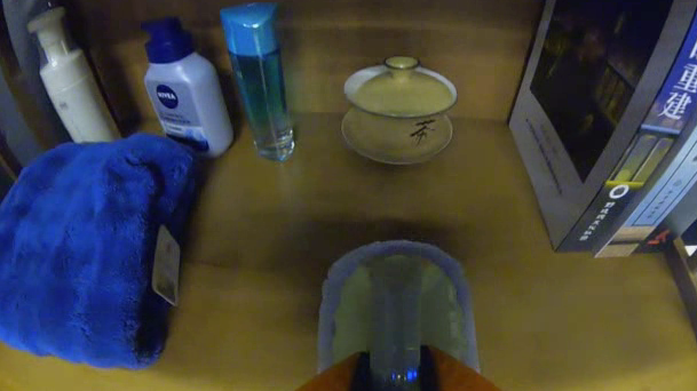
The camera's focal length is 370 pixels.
I wonder if the spot at (472, 280) is further away from the camera than the spot at (657, 144). Write 1 for yes and 0 for no.
1
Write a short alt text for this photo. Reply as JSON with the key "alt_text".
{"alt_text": "A wooden shelf seen from a gripper's camera, with toiletries, a folded cloth, a lidded tea bowl and some books"}
Quick one: depth of the spot at (294, 46)? Give it in centimeters. Answer in a sentence.
That's 31.5 cm.
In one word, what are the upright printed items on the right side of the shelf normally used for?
Reading
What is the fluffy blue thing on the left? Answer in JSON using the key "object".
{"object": "folded towel or blanket"}
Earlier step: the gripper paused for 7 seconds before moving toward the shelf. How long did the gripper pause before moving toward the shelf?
The gripper paused for 7 seconds.
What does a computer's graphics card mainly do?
It processes and produces the images shown on the screen.
